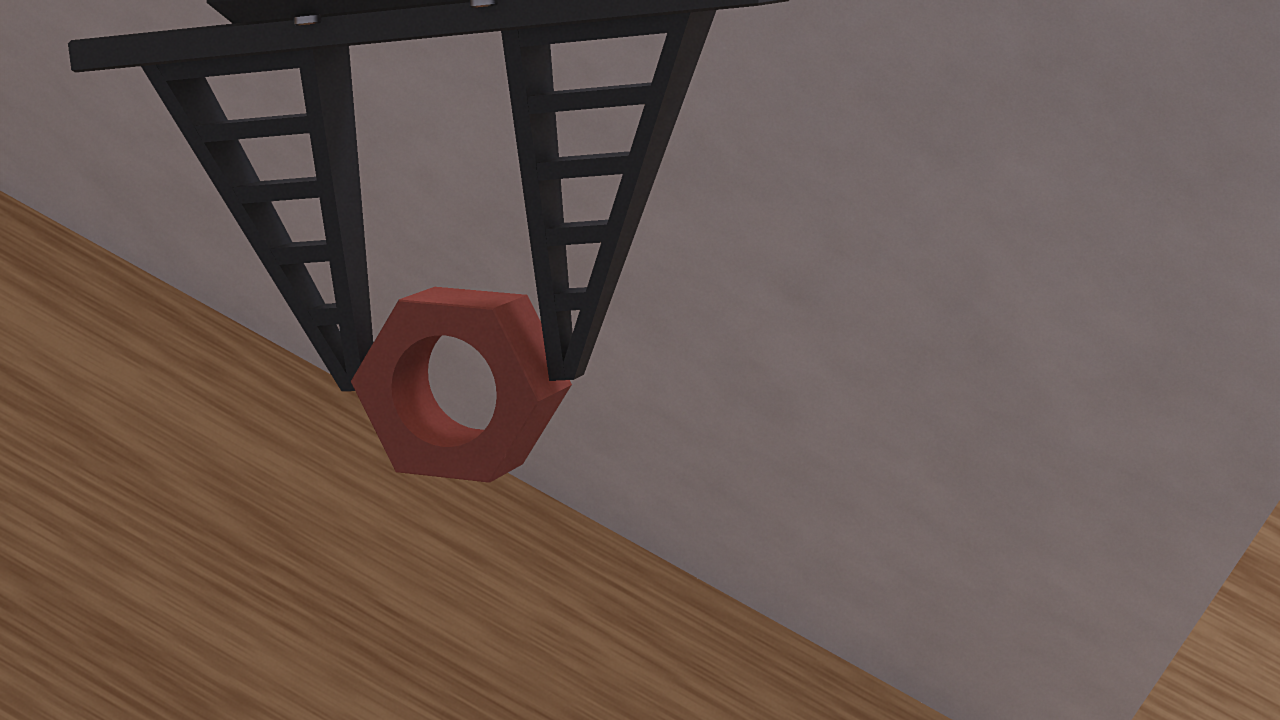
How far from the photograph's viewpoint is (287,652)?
162.6cm

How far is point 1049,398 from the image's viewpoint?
1.20 m

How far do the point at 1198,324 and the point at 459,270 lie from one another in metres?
0.49

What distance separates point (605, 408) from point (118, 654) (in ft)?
1.15

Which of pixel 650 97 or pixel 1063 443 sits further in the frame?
pixel 1063 443

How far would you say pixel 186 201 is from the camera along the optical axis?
1.58 meters

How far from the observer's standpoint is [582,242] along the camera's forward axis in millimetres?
479

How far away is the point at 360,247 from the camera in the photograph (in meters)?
0.50

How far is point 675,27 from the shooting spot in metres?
0.46

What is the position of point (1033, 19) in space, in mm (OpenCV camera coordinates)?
(140, -122, 966)

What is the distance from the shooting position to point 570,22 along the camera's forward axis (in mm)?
468

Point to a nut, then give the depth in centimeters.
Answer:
[414,406], 49.9 centimeters

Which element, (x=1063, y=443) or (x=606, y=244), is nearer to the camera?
(x=606, y=244)

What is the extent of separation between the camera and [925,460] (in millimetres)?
1330

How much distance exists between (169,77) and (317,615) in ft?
3.82

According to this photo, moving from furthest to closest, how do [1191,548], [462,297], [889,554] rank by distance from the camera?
[889,554]
[1191,548]
[462,297]

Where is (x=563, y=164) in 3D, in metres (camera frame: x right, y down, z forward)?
(-0.014, -0.034, 0.477)

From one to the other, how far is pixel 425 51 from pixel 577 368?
0.78 metres
